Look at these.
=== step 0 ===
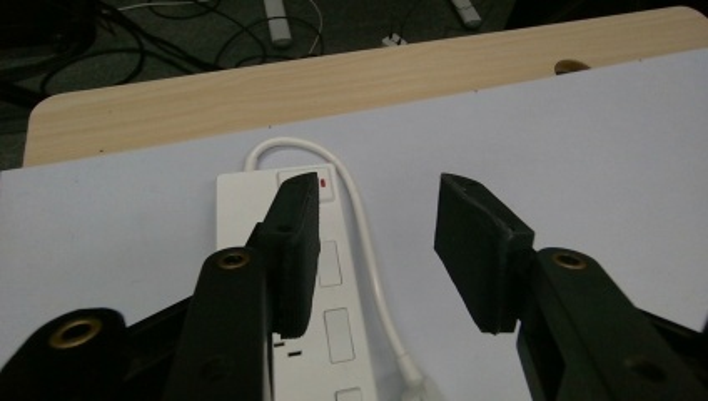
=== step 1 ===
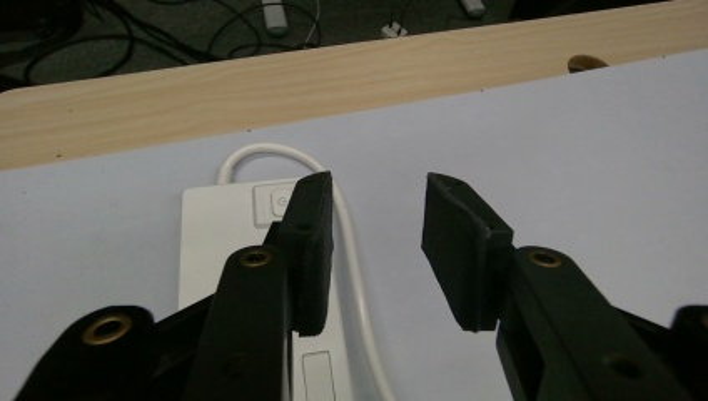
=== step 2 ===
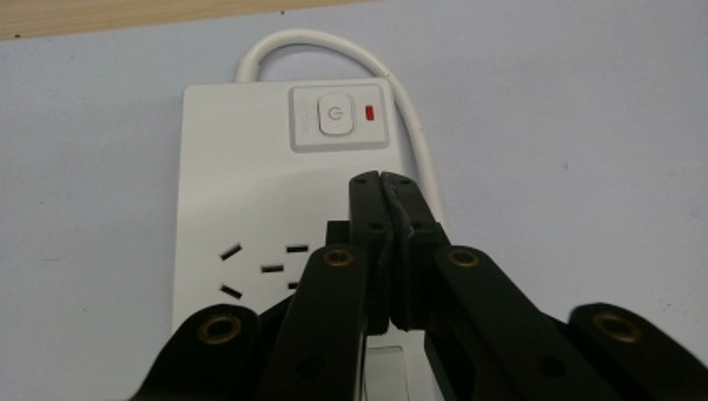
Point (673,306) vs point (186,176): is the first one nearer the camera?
No
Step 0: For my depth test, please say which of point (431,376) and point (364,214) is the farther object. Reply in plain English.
For point (431,376) versus point (364,214), the deeper object is point (364,214).
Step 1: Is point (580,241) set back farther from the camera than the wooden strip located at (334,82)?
No
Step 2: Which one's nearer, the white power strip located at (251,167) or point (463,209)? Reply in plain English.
Of the white power strip located at (251,167) and point (463,209), the camera is closer to the white power strip located at (251,167).
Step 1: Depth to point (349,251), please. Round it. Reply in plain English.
Relative to the camera, point (349,251) sits at a depth of 23 centimeters.
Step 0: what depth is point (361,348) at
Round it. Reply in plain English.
Point (361,348) has a depth from the camera of 21 centimeters.
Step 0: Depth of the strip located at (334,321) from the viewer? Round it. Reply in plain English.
The camera sees the strip located at (334,321) at a depth of 22 centimeters.
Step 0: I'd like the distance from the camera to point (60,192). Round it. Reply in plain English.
The z-distance from the camera to point (60,192) is 27 centimeters.
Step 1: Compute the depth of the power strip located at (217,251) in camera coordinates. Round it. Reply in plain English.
Measured from the camera, the power strip located at (217,251) is 21 centimeters away.
